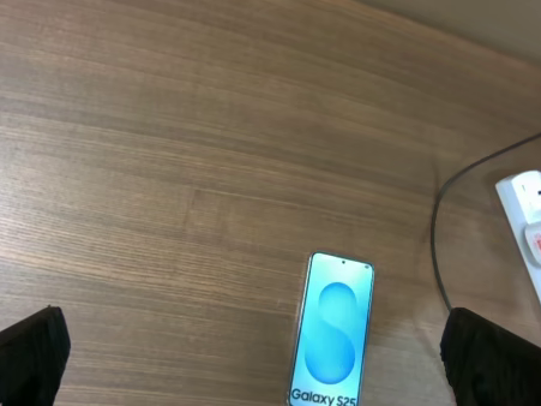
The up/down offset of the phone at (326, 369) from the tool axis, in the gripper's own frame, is 9.6 inches down.
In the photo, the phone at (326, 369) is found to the right of the gripper.
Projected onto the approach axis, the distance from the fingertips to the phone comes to 7.4 inches.
